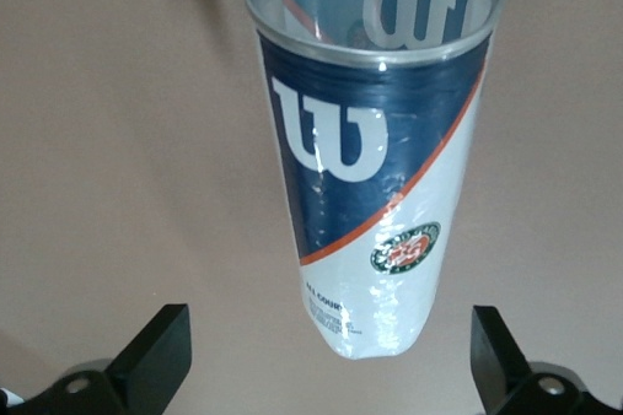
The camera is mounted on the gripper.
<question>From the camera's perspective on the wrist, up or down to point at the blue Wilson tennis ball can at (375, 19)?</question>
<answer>Up</answer>
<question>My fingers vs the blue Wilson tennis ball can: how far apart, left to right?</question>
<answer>15 millimeters to the right</answer>
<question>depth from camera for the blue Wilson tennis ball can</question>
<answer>164 millimeters</answer>
